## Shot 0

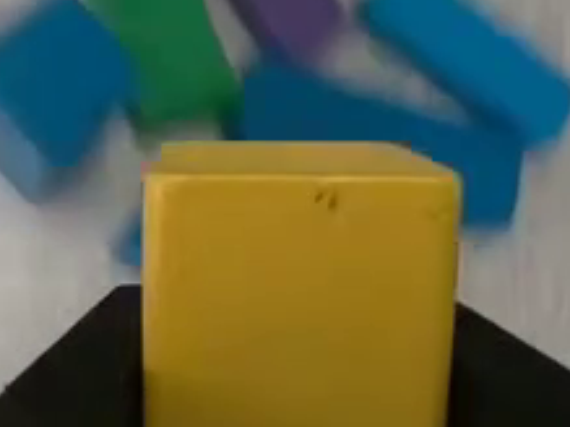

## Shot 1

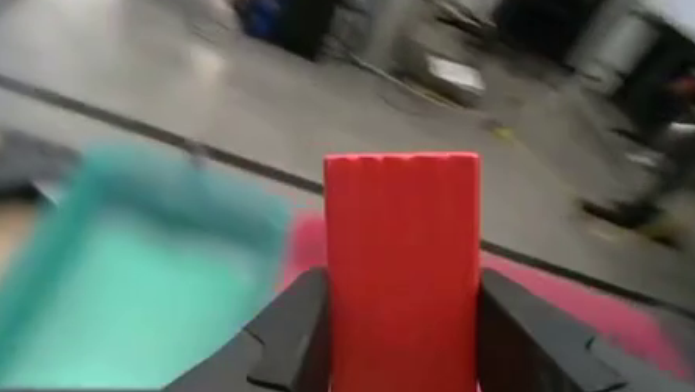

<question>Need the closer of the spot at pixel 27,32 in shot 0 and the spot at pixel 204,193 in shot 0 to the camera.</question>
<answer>the spot at pixel 204,193 in shot 0</answer>
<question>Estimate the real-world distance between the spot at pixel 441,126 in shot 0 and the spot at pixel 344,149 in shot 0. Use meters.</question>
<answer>The distance is about 0.166 meters.</answer>
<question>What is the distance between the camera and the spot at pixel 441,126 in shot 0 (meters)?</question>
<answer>Close to 0.260 meters.</answer>
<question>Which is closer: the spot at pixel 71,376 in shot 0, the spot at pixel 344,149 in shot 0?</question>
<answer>Pretty sure it's the spot at pixel 71,376 in shot 0.</answer>
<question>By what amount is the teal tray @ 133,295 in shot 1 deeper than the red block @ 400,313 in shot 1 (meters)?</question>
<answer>0.214 meters behind.</answer>
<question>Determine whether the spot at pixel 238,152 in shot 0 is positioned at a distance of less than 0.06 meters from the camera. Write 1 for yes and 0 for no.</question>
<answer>0</answer>
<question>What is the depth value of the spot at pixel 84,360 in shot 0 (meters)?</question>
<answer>That's 0.081 meters.</answer>
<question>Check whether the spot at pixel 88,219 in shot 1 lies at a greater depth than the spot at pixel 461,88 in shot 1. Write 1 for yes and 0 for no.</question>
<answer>0</answer>
